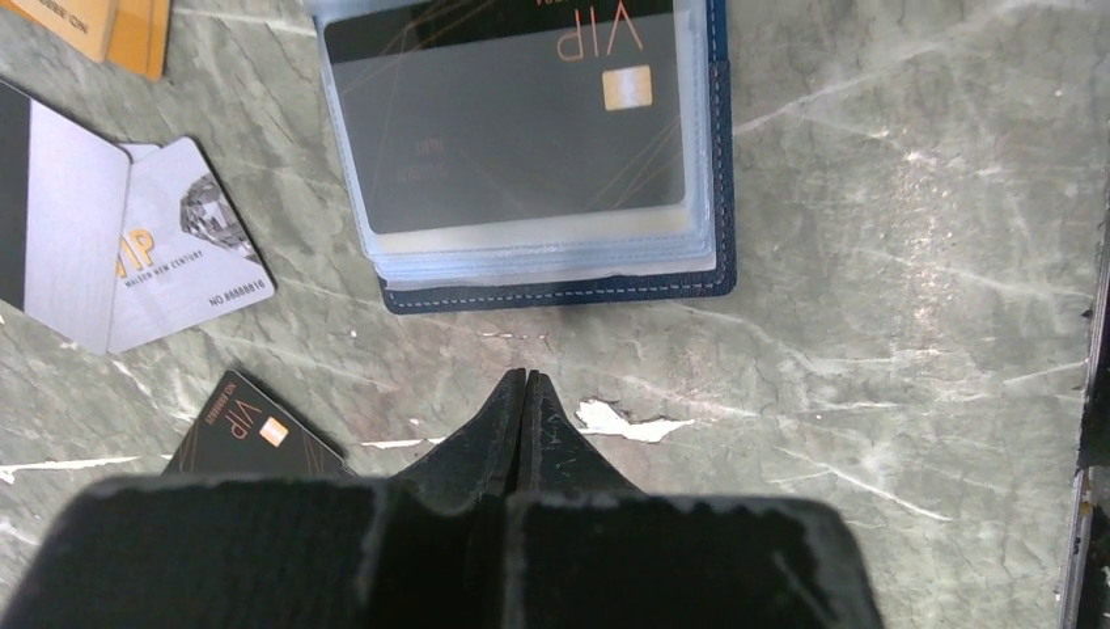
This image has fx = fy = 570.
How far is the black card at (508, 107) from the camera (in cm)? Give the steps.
Actual size ≈ 8.5 cm
Endpoints: (345, 123), (678, 91)
Apparent size = √((678 − 345)² + (123 − 91)²) = 335 px
Depth = focal length × actual size ÷ apparent size = 570 × 8.5 ÷ 335 = 14.5 cm
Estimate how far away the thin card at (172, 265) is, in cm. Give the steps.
Actual size ≈ 5.6 cm
Endpoints: (135, 164), (194, 325)
Apparent size = √((194 − 135)² + (325 − 164)²) = 171 px
Depth = focal length × actual size ÷ apparent size = 570 × 5.6 ÷ 171 = 18.7 cm
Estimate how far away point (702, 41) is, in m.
0.125
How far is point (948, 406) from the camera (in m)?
0.154
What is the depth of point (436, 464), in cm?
8.5
